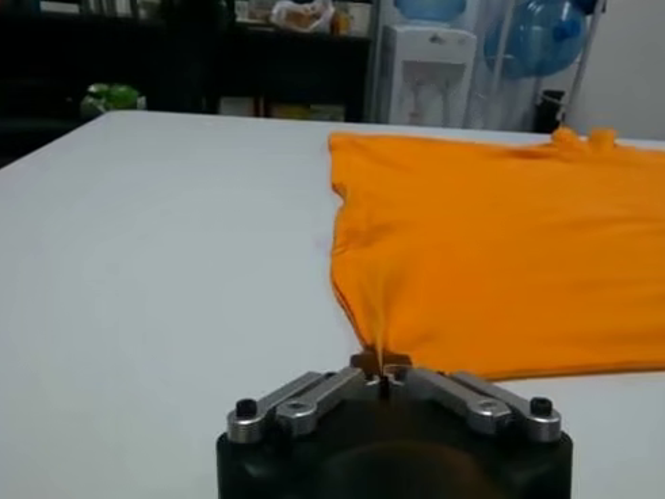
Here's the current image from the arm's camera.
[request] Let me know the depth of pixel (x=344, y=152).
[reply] 52.0 centimetres
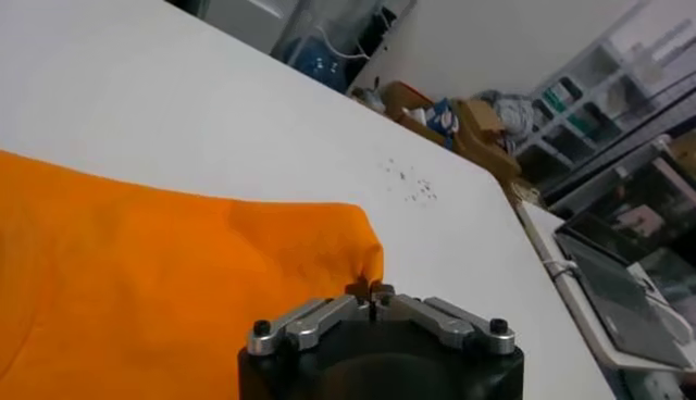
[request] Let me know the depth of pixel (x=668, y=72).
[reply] 224.3 centimetres
